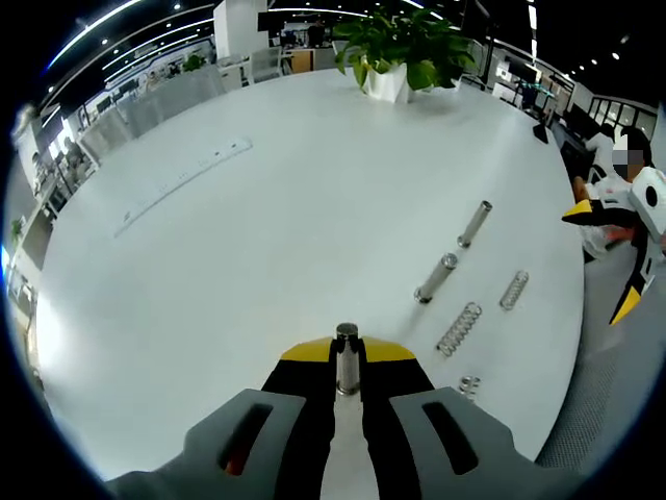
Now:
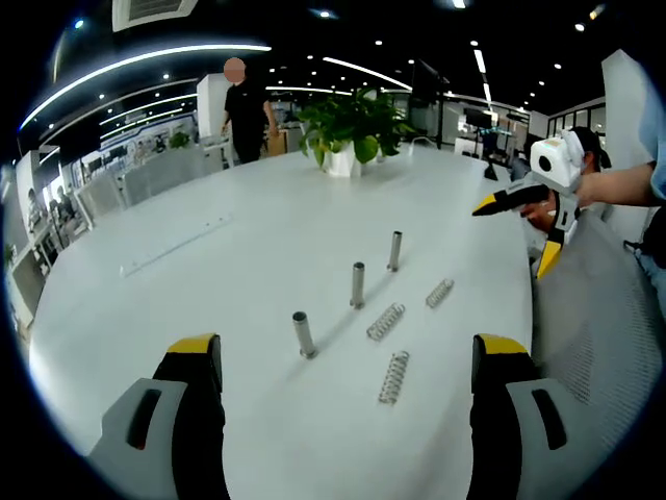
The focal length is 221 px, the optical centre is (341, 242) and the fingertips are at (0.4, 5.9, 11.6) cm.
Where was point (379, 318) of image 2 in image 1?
[453, 325]
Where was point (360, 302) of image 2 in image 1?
[430, 297]
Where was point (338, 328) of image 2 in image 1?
[402, 332]
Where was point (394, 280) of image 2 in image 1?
[465, 261]
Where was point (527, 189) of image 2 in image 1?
[621, 209]
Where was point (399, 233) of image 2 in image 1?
[487, 204]
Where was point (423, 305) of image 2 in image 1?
[496, 305]
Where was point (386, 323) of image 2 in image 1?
[461, 333]
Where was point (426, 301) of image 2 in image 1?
[500, 301]
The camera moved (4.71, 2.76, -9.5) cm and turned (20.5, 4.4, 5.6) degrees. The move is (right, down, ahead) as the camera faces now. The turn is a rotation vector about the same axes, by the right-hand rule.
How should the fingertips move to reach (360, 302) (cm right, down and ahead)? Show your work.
Match in image 1: (430, 297)
Lens distortion: small
Without the rotation = (430, 297) rotated by (-20.5, -4.4, -5.6) degrees = (433, 380)
Disparity in y = 380 - 302 = 78 px
Pixels from centre = 380 - 242 = 138 px
Depth = (focal length * move down - pixels from centre * move ahead) / disparity = (221 * 2.76 - 138 * (-9.5)) / 78 = (609.96 - (-1311)) / 78 = 1920.96 / 78 = 24.6 cm
Right of the camera ~ 2.2 cm
Down from the camera ~ 6.9 cm
Offset = (right, down, depth) - fingertips = (2.2, 6.9, 24.6) - (0.4, 5.9, 11.6) = (1.8, 1.0, 13.0) cm
Between the fingers? no
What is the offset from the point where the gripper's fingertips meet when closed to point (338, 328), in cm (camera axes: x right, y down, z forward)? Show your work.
Match in image 1: (402, 332)
Lens distortion: small
Without the rotation = (402, 332) rotated by (-20.5, -4.4, -5.6) degrees = (411, 434)
Disparity in y = 434 - 328 = 106 px
Pixels from centre = 434 - 242 = 192 px
Depth = (focal length * move down - pixels from centre * move ahead) / disparity = (221 * 2.76 - 192 * (-9.5)) / 106 = (609.96 - (-1824)) / 106 = 2433.96 / 106 = 23.0 cm
Right of the camera ~ -0.3 cm
Down from the camera ~ 9.4 cm
Offset = (right, down, depth) - fingertips = (-0.3, 9.4, 23.0) - (0.4, 5.9, 11.6) = (-0.7, 3.5, 11.4) cm
Between the fingers? no
